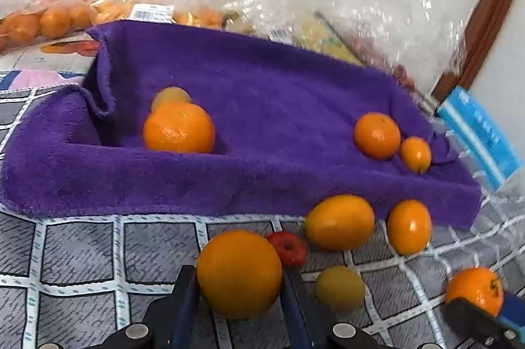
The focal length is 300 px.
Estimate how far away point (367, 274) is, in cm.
16.1
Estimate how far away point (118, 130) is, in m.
0.172
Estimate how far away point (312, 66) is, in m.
0.309
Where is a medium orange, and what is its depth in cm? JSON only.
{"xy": [180, 126], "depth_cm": 15.4}
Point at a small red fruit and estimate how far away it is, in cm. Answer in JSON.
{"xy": [291, 250], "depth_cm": 13.8}
